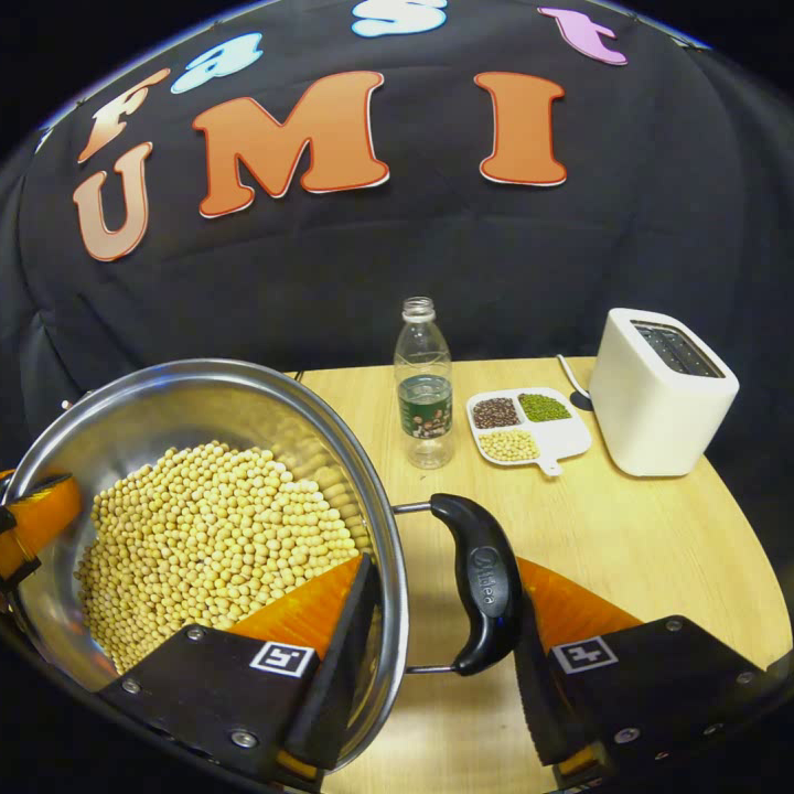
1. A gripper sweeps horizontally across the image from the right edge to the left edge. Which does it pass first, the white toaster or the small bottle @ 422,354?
The white toaster
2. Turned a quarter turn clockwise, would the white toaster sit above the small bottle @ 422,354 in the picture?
No
